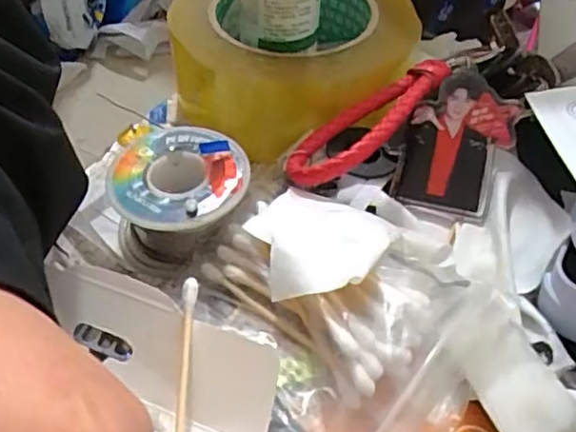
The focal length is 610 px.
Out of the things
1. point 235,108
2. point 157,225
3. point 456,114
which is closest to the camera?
point 157,225

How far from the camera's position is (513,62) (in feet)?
0.899

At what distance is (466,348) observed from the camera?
0.190m

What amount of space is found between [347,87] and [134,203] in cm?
10.3

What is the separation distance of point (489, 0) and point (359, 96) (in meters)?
0.121

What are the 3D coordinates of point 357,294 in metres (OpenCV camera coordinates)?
(0.022, 0.024, 0.198)

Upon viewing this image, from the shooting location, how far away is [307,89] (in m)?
0.263

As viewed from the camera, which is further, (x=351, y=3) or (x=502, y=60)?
(x=351, y=3)

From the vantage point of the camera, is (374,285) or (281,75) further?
(281,75)

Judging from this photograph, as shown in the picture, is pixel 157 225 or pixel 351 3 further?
pixel 351 3

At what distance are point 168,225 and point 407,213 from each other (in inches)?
3.60

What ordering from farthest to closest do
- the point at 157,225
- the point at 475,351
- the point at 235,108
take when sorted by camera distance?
the point at 235,108, the point at 157,225, the point at 475,351

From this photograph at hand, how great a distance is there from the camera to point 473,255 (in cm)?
22.2

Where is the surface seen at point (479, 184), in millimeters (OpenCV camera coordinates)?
(74, -13, 241)

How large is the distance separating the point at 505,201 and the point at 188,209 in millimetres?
119

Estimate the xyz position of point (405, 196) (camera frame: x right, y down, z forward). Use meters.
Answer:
(0.046, -0.008, 0.246)

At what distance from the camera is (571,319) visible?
195mm

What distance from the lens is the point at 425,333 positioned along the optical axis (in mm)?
190

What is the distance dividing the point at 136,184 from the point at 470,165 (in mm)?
131

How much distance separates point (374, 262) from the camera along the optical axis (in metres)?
0.199

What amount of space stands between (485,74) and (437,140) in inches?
1.58

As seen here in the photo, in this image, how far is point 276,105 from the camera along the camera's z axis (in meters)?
0.277

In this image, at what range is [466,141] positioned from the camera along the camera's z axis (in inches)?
9.90
